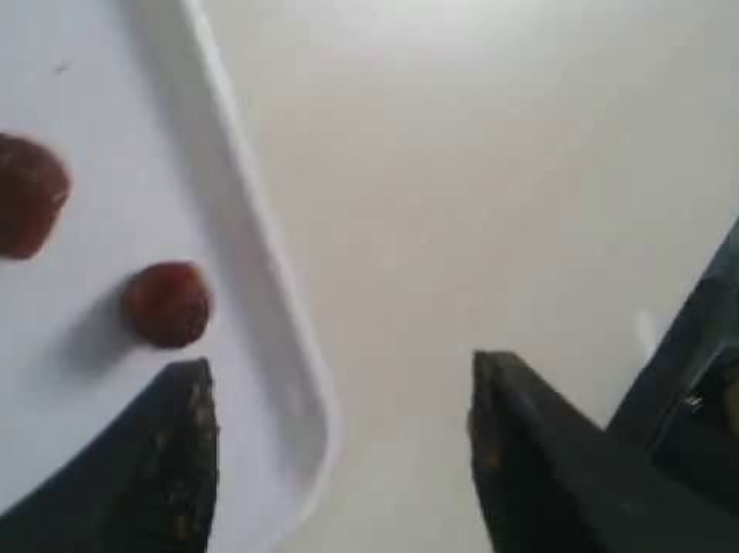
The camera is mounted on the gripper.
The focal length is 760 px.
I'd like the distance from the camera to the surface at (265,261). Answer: 10.2 inches
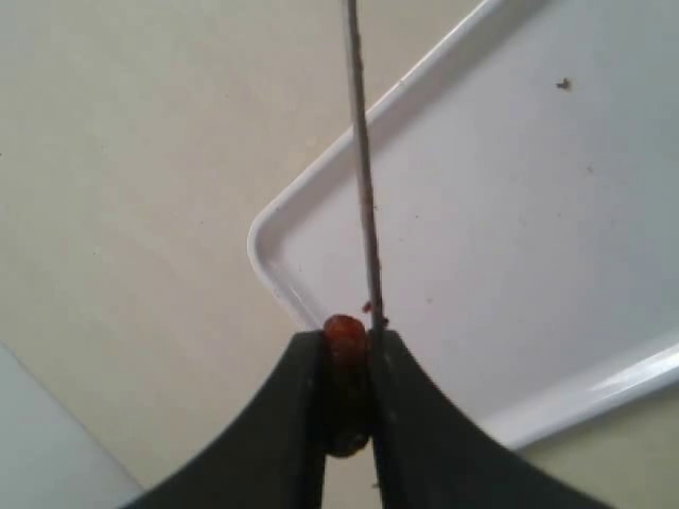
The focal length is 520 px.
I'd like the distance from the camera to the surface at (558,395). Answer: 11.0 inches
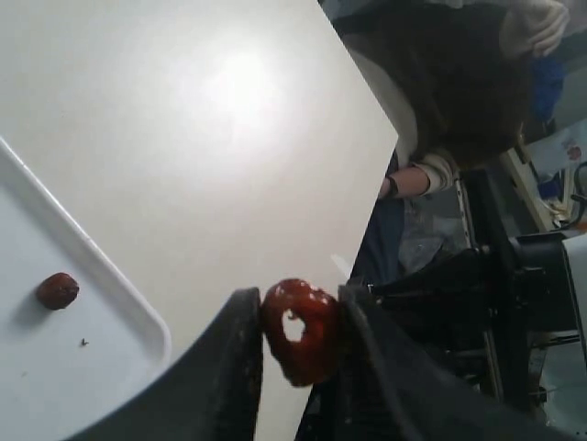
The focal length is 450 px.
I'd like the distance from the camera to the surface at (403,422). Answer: 2.4 inches
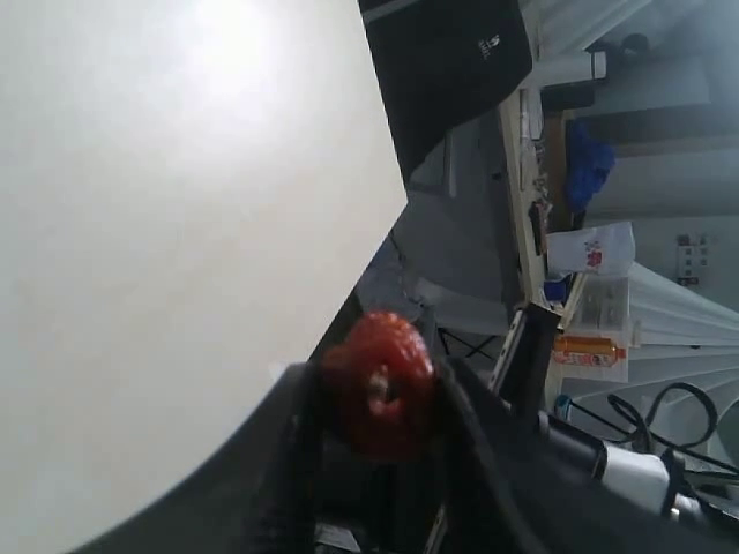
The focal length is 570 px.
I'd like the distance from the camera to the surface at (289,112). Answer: 22.4 inches
